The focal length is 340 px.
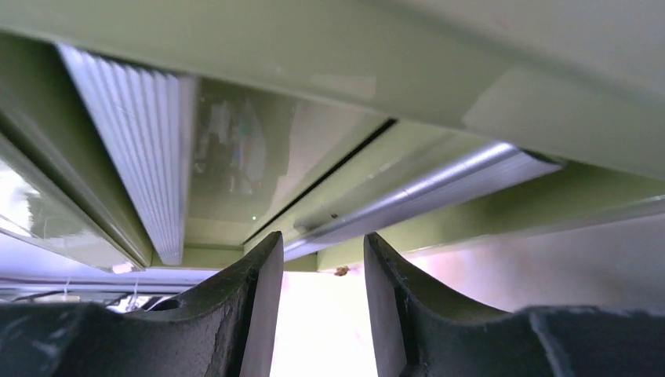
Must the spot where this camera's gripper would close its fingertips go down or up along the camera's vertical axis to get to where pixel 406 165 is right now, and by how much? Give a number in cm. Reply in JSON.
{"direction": "up", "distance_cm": 2.6}

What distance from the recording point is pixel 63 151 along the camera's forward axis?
6.6 cm

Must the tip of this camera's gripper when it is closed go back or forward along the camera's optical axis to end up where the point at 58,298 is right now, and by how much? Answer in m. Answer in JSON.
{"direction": "forward", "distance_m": 0.592}

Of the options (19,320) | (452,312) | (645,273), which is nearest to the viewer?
(19,320)

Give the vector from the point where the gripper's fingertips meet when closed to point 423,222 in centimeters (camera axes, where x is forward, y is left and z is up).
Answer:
(2.2, -4.9, 0.4)

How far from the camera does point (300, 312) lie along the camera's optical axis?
36.5 centimetres

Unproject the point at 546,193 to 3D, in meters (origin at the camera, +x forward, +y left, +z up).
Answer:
(0.112, -0.071, -0.001)

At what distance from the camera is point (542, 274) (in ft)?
0.410

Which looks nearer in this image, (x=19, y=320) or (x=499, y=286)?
(x=19, y=320)

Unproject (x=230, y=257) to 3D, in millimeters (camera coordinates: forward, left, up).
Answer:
(255, 77, -50)

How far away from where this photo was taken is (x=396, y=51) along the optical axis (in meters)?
0.038

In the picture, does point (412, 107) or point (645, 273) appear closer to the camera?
point (412, 107)

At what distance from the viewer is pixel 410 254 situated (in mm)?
189

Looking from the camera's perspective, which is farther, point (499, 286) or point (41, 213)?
point (499, 286)

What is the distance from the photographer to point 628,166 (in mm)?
60

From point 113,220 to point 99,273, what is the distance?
32.60 inches

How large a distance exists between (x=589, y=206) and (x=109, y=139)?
0.125 metres

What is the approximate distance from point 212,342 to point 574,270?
0.387 feet

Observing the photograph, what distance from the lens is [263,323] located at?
3.83 inches

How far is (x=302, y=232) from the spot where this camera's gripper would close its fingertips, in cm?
1.1

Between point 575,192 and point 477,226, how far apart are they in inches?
1.65

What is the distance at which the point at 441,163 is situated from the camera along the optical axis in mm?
72

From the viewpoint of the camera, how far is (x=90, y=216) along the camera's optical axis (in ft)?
0.346

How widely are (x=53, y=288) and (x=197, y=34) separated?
96.0 centimetres

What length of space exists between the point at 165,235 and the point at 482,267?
13.8cm

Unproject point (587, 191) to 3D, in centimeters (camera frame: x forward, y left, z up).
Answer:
(10.0, -7.6, 0.0)

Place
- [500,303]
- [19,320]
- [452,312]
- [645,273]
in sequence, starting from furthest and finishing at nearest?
[500,303] → [645,273] → [452,312] → [19,320]
